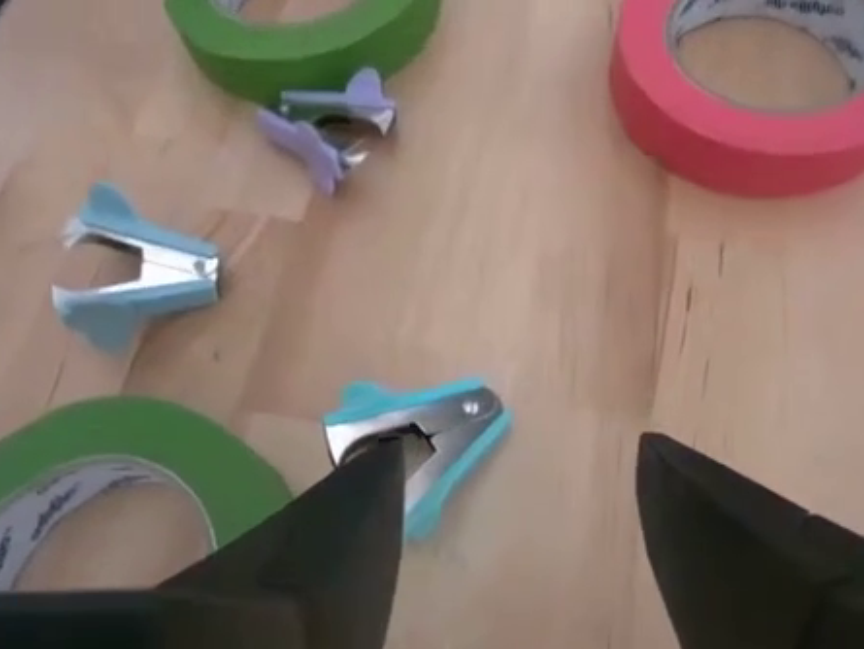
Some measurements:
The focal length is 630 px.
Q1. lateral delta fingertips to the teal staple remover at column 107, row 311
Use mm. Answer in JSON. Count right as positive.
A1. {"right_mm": -135}

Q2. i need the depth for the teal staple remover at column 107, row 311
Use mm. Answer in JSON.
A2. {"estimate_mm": 217}

